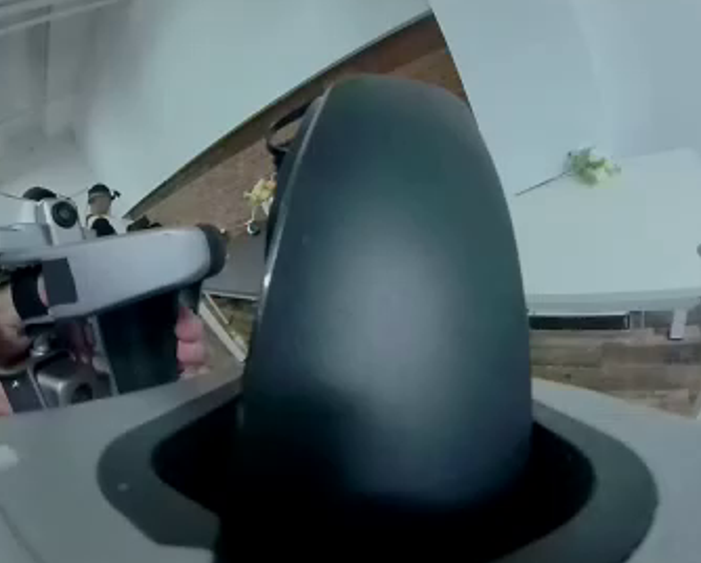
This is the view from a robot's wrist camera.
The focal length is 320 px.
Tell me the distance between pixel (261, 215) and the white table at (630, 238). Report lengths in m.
1.76 m

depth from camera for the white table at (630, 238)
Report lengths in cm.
50 cm

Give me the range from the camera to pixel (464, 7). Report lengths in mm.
657 mm

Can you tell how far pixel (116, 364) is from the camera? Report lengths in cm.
16 cm

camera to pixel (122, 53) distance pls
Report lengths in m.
1.75 m

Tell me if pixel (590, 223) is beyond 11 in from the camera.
yes

